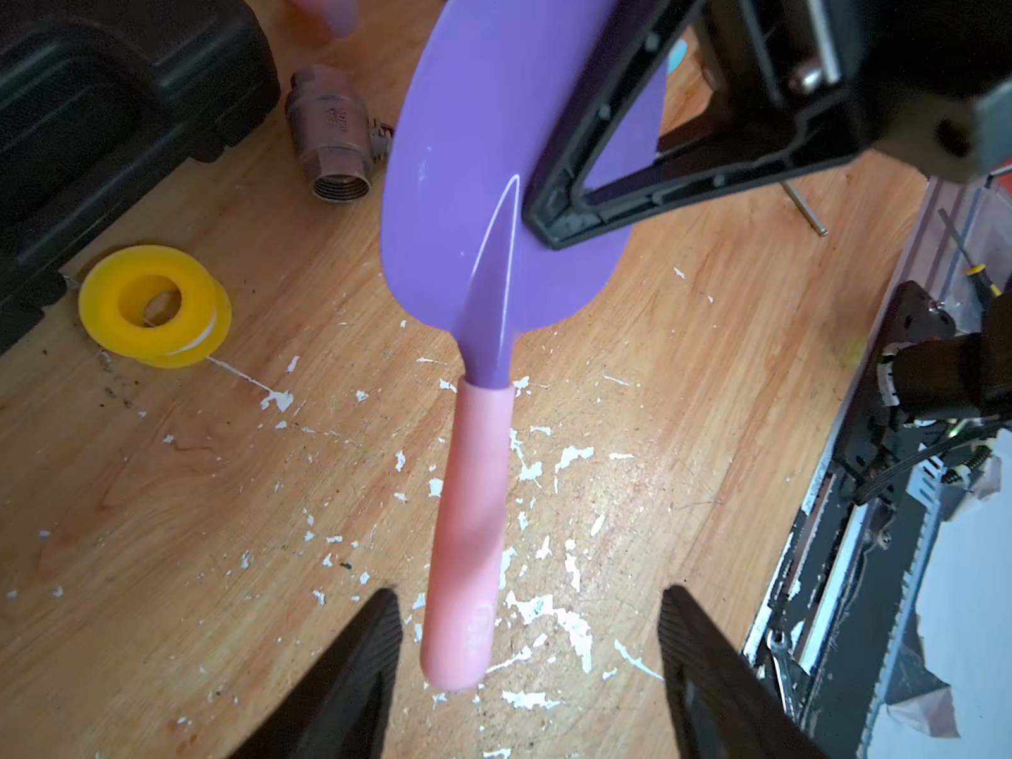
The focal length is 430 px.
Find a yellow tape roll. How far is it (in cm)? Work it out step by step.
Pixel: (142, 272)
Endpoints: (136, 359), (176, 249)
Span in the image = √((176 − 136)² + (359 − 249)²) = 117 px
Actual span ≈ 5.7 cm
Depth = focal length × actual span ÷ span in the image = 430 × 5.7 ÷ 117 = 20.9 cm
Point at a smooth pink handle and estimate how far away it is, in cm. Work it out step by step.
Pixel: (471, 520)
Endpoints: (435, 531), (503, 539)
Span in the image = √((503 − 435)² + (539 − 531)²) = 68 px
Actual span ≈ 2.0 cm
Depth = focal length × actual span ÷ span in the image = 430 × 2.0 ÷ 68 = 12.6 cm
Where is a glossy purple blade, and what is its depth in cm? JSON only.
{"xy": [475, 277], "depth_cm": 11.4}
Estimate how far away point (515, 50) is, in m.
0.091
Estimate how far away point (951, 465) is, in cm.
39.3
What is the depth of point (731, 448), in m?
0.333
